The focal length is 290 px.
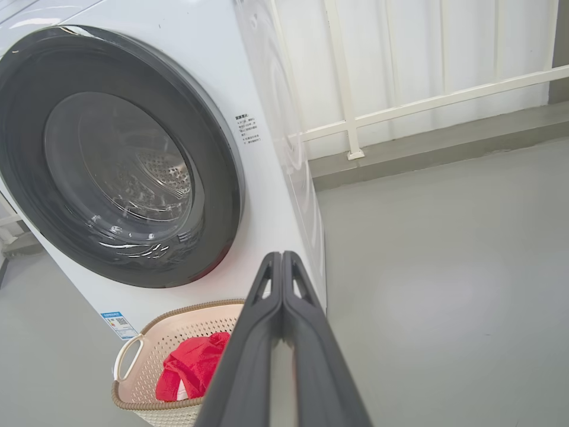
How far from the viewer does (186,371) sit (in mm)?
523

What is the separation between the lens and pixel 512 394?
47.1 cm

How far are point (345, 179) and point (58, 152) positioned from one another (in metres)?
1.095

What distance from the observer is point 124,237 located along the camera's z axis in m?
0.642

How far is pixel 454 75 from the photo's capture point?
1.346m

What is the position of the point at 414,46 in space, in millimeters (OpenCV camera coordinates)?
(555, -717, 1319)

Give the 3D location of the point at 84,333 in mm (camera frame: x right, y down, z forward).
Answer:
(-700, 416, 947)

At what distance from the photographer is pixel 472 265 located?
29.52 inches

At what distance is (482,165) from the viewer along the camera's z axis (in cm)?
119.6

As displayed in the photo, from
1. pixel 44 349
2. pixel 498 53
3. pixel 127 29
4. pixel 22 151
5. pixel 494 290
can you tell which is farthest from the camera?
pixel 498 53

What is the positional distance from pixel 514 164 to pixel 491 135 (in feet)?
0.574

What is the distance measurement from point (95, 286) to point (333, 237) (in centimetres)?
74.2

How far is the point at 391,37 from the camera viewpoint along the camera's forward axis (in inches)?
49.38

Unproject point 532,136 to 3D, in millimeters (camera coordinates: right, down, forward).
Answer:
(987, -308, 1197)

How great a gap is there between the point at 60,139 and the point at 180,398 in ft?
1.850

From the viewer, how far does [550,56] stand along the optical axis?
126.3 centimetres

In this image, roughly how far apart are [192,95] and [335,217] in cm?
82.4

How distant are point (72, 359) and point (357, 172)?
1298mm

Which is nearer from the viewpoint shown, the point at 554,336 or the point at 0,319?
the point at 554,336

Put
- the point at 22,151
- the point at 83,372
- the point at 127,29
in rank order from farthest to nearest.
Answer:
the point at 83,372
the point at 22,151
the point at 127,29

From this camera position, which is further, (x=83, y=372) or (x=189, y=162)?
(x=83, y=372)

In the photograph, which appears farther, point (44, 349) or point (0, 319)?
point (0, 319)

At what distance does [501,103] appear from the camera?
1423 mm
